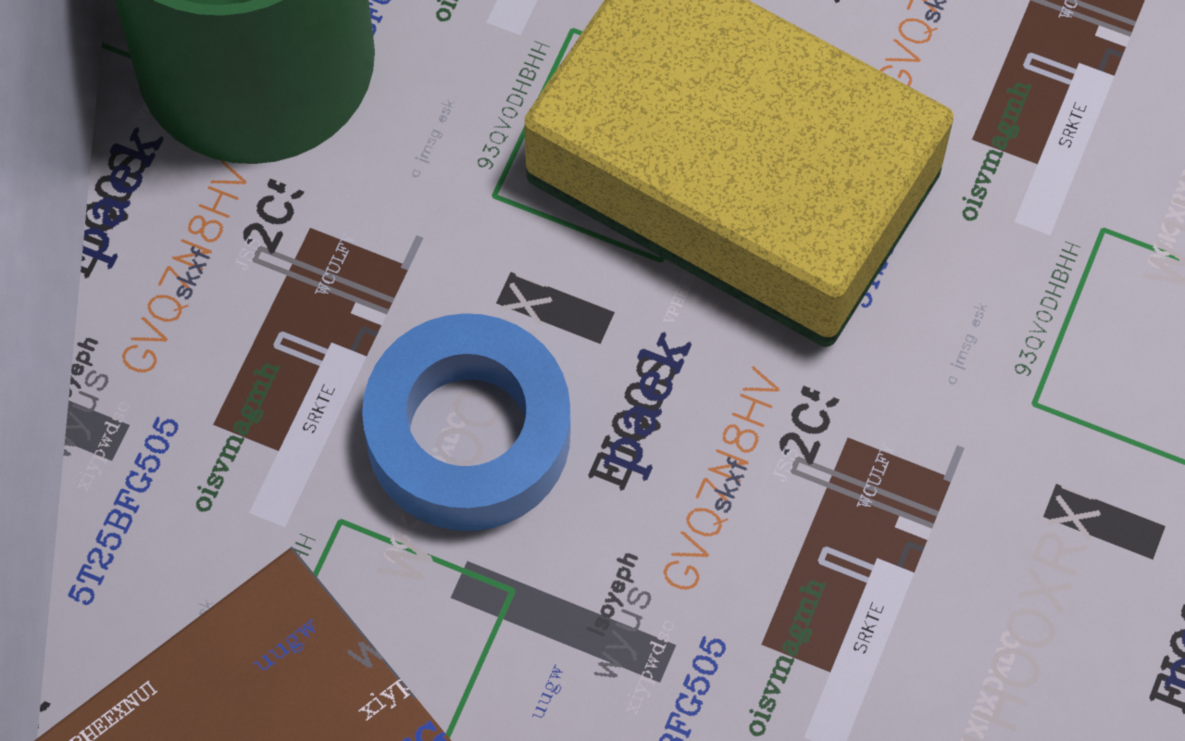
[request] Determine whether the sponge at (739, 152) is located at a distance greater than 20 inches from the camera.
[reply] Yes.
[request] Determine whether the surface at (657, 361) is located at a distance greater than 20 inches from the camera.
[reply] Yes.
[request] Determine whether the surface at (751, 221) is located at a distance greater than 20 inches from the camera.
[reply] Yes.
